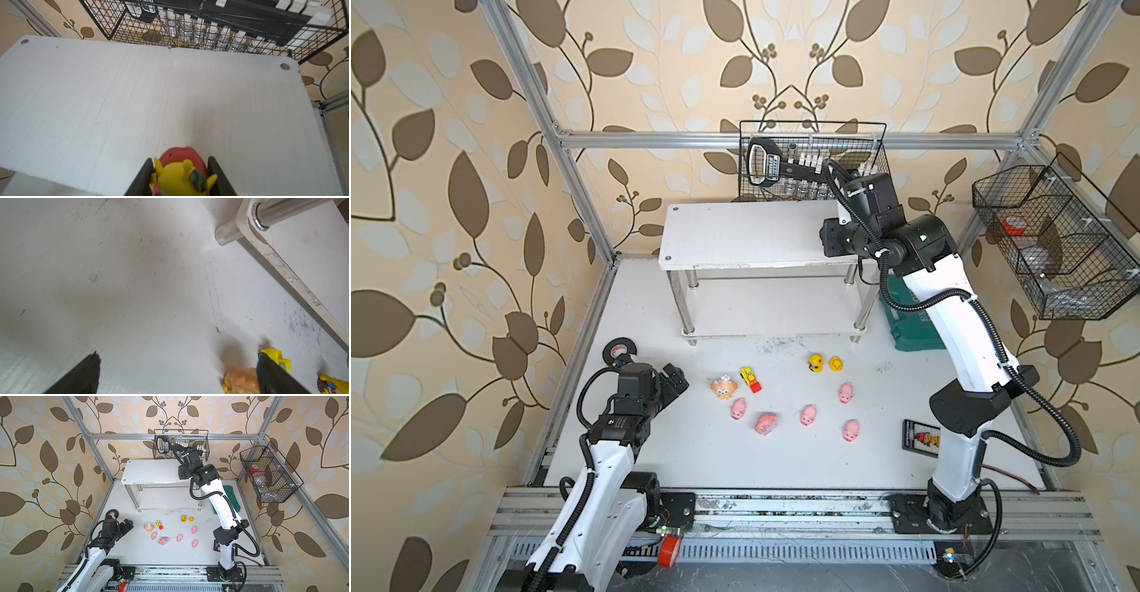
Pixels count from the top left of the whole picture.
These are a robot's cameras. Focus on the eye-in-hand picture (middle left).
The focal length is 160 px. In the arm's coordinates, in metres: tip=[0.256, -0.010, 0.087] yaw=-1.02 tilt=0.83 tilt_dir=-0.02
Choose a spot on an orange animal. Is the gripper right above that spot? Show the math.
Orange animal: at (241, 387)
Spot straight below the gripper: (139, 340)
Gap right in the picture ~ 0.102 m
Gap up in the picture ~ -0.048 m
Picture right, in the arm's axes = (cos(yaw), sin(yaw)) = (cos(-1.02), sin(-1.02)) = (0.523, -0.852)
Picture up, in the arm's axes = (-sin(yaw), cos(yaw)) = (0.852, 0.523)
Move = gap right * picture right + gap up * picture up = 0.102 * (0.523, -0.852) + (-0.048) * (0.852, 0.523) = (0.012, -0.112) m
Goal = tip + move = (0.256, -0.010) + (0.012, -0.112) = (0.268, -0.122) m
Distance to move = sqrt(0.012**2 + (-0.112)**2) = 0.113 m
Lined up (within 0.02 m)? 0.113 >= 0.02, so no
